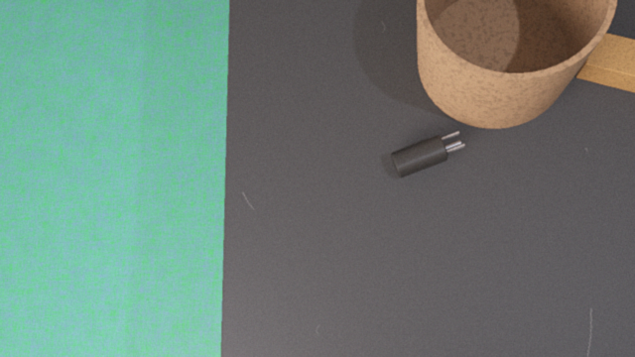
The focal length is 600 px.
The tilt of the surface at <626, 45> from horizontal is 0°.
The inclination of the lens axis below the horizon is 74°.
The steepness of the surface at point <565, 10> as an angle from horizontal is 89°.
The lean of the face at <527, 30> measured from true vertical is 90°.
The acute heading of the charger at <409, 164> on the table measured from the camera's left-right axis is 20°.
